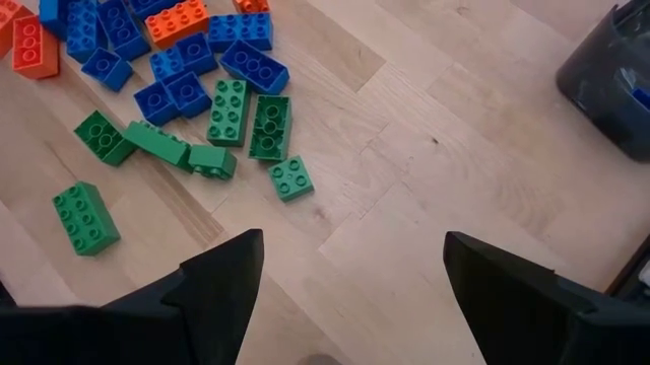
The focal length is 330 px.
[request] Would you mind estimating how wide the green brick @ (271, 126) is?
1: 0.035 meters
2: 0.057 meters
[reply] 1
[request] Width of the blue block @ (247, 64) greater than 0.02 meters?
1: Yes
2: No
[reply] 1
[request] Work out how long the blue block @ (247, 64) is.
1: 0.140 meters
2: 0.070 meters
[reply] 2
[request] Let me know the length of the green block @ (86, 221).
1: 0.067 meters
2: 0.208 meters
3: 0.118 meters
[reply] 1
